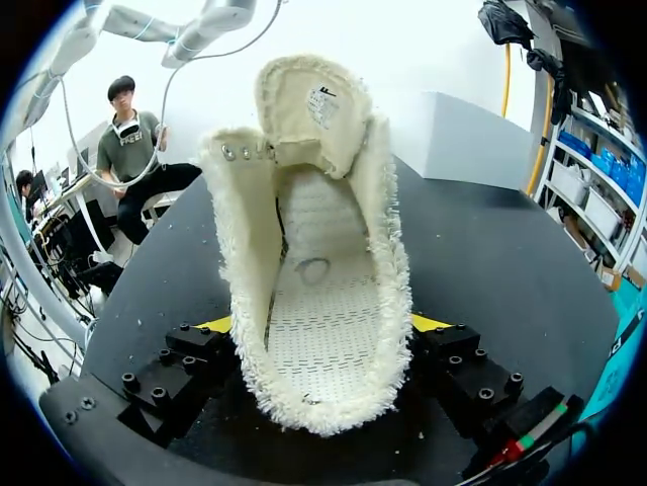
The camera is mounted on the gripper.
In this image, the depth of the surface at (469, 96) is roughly 114.1 cm.
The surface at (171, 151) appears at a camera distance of 130.5 cm.
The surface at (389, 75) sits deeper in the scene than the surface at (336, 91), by 100.1 cm.
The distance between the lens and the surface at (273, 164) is 15.1 cm.
